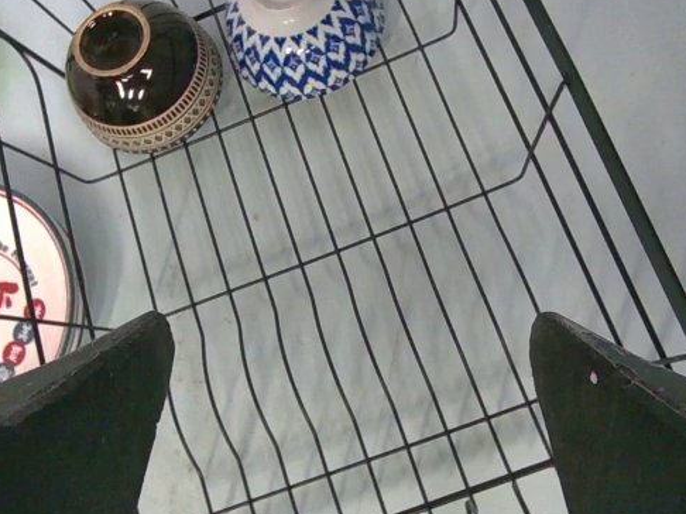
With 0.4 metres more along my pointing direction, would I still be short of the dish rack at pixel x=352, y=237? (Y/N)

N

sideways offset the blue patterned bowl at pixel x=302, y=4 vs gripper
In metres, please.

Just about 0.030 metres to the left.

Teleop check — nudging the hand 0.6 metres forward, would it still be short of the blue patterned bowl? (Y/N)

N

